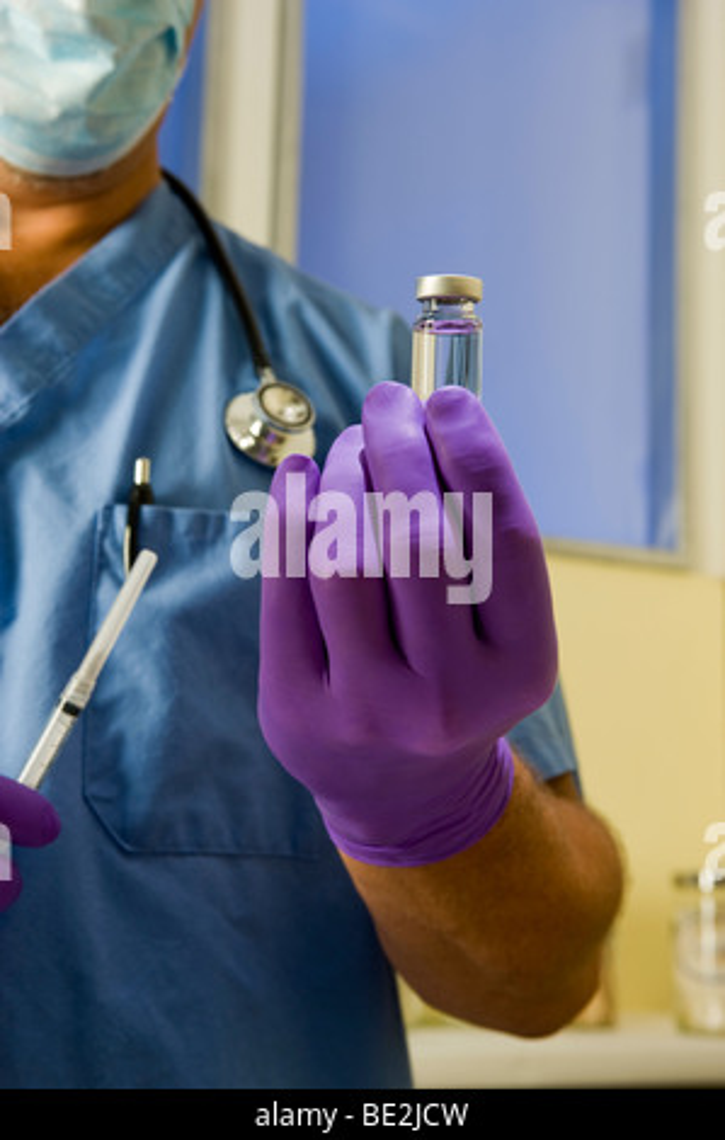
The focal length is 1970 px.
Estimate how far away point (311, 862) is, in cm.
88.3
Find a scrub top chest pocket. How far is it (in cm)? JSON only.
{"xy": [185, 704], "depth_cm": 85.6}
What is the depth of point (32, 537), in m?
0.871
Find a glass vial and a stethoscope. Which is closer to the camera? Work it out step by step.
Glass vial: at (447, 335), depth: about 67.2 cm
Stethoscope: at (272, 399), depth: about 90.0 cm
Depths: 67.2 < 90.0
Closer: glass vial
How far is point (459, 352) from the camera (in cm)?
67.8
